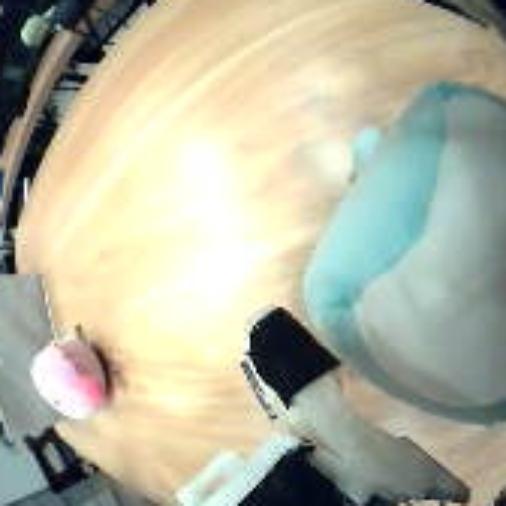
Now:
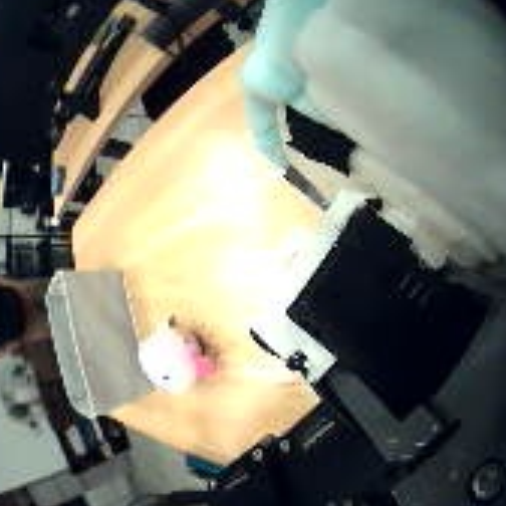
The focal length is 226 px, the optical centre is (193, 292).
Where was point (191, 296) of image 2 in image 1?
[88, 299]
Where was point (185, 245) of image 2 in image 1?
[81, 236]
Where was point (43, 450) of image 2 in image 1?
[21, 468]
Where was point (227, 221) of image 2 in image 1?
[112, 198]
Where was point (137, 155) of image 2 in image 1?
[53, 146]
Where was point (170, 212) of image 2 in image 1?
[70, 200]
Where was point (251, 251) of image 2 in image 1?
[133, 231]
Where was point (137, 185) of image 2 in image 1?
[51, 177]
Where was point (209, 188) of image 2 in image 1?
[98, 163]
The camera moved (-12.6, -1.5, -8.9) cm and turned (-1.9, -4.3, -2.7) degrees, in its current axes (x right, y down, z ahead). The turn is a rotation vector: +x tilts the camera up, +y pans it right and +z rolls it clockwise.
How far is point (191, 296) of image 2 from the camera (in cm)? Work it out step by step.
Same point in image 1: (88, 299)
Lens distortion: too large to triangulate
Depth by eye ≈ 41.5 cm
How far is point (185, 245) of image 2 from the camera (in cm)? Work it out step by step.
Same point in image 1: (81, 236)
Lens distortion: too large to triangulate
Depth by eye ≈ 41.3 cm
